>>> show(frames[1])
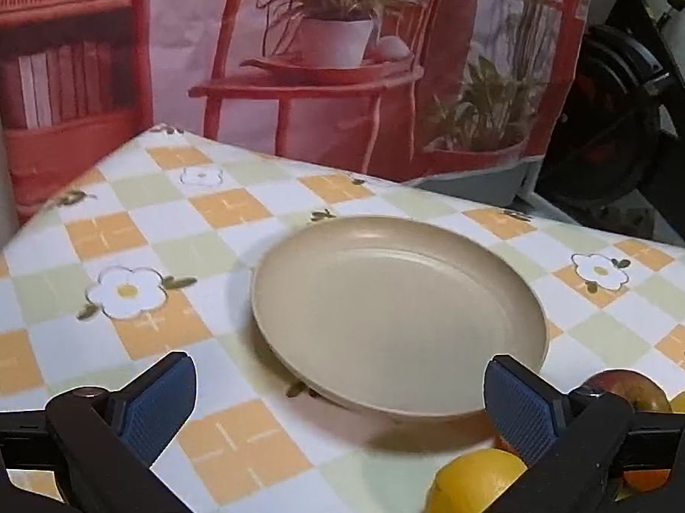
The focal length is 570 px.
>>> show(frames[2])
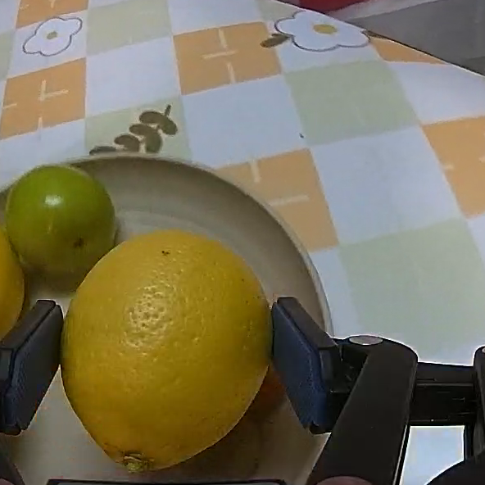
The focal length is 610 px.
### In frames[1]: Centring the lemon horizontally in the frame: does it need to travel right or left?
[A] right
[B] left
B

